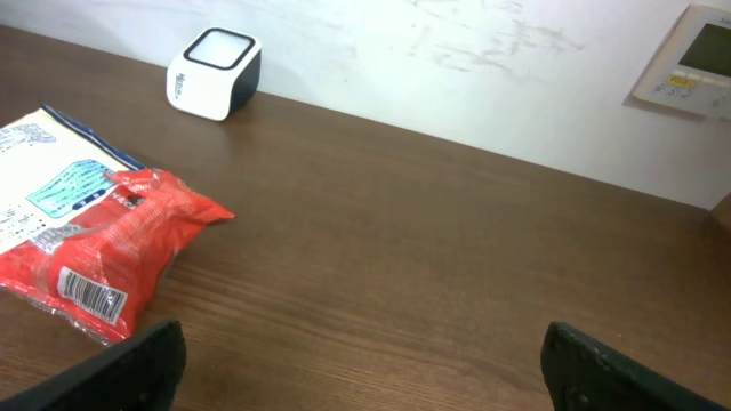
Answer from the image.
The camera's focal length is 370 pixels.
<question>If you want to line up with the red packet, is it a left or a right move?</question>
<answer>Left.</answer>
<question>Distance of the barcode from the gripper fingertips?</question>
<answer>214mm.</answer>
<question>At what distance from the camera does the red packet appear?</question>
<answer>232mm.</answer>
